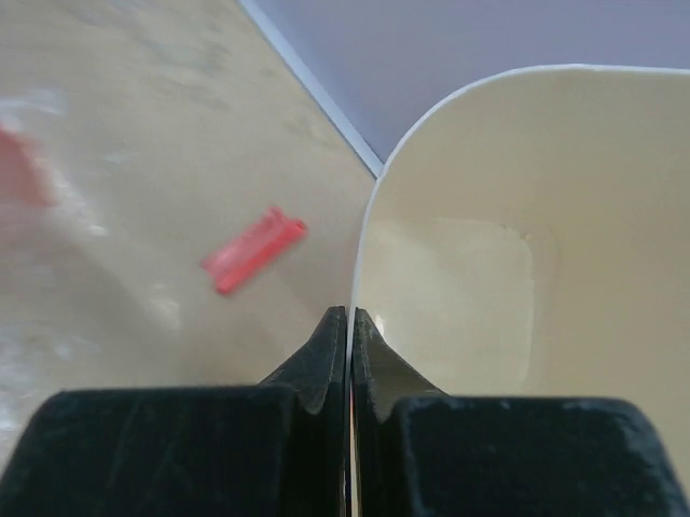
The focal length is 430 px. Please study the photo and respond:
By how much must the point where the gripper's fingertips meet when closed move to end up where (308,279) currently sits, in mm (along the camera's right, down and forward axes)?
(-53, -1, 365)

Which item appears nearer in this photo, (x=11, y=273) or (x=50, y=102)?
(x=11, y=273)

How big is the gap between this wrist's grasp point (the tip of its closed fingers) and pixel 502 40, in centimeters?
34.6

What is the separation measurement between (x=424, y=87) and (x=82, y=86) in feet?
1.186

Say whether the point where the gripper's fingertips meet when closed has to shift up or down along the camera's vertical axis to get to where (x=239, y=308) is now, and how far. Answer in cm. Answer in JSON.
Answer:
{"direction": "down", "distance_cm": 3.1}

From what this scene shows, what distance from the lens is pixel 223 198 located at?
483mm

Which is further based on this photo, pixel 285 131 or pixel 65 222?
pixel 285 131

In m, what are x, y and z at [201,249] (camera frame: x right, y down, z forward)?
(-0.167, -0.017, 0.464)

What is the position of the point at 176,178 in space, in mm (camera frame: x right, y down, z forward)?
(-195, -95, 463)

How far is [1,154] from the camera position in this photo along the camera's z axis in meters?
0.397

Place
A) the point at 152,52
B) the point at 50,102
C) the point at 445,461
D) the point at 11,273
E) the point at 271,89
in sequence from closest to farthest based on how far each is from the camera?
the point at 445,461 → the point at 11,273 → the point at 50,102 → the point at 152,52 → the point at 271,89

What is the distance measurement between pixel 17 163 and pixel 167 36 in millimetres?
212

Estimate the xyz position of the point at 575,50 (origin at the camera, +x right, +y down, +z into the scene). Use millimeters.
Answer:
(183, -177, 345)

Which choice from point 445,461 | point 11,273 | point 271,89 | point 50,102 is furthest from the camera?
point 271,89

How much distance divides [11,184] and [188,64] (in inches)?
8.81

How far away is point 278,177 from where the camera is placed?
51.5 cm

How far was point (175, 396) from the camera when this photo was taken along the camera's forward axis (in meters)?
0.033

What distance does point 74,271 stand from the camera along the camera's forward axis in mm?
410

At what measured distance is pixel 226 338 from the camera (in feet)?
1.518

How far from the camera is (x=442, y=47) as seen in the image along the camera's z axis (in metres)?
0.421

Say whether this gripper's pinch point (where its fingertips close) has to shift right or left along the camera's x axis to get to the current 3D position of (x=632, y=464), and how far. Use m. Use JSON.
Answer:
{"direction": "right", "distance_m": 0.021}

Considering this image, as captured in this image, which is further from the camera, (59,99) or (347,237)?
(347,237)

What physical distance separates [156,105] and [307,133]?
0.176 metres

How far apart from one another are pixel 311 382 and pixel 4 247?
0.442 m

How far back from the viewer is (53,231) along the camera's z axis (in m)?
0.407

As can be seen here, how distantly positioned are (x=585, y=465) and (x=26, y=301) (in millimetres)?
483

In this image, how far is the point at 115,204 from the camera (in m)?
0.434
